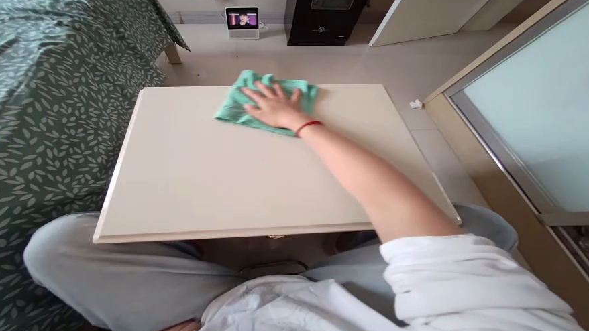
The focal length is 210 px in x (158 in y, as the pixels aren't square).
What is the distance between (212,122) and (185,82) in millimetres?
1108

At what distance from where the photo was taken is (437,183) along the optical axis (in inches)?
15.96

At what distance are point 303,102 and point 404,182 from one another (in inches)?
11.08

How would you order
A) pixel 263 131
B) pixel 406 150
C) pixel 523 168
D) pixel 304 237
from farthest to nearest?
pixel 523 168
pixel 304 237
pixel 406 150
pixel 263 131

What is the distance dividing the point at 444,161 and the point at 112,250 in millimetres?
1526

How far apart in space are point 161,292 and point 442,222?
40.4 centimetres

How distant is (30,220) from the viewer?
29.7cm

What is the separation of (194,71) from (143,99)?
974 mm

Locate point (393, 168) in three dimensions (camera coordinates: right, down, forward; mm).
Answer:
(116, 5, 278)

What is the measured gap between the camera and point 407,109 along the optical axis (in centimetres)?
144.6

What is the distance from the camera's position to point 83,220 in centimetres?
27.7

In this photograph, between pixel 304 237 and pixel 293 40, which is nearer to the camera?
pixel 304 237

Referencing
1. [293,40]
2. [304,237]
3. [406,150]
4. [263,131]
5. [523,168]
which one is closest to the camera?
[263,131]

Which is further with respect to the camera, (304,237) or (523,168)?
(523,168)

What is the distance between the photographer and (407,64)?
1.796 metres

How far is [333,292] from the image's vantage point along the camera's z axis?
35.2 centimetres

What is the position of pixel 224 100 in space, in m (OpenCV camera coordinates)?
(-0.143, -0.175, 0.397)

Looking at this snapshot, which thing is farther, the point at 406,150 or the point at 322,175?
the point at 406,150

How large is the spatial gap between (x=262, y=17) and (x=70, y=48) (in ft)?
4.849

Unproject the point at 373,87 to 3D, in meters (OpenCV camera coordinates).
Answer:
(0.169, -0.231, 0.491)

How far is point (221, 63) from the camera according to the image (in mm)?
1214

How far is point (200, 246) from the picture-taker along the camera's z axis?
661 millimetres

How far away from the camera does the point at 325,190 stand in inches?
14.73
